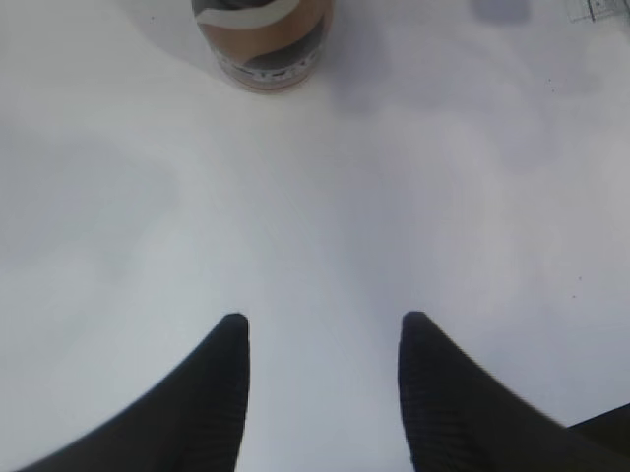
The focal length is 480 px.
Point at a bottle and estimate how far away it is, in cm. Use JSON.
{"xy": [266, 41], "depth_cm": 18.5}
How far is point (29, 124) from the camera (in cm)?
26.9
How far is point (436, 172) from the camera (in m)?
0.284
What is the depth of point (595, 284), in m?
0.295
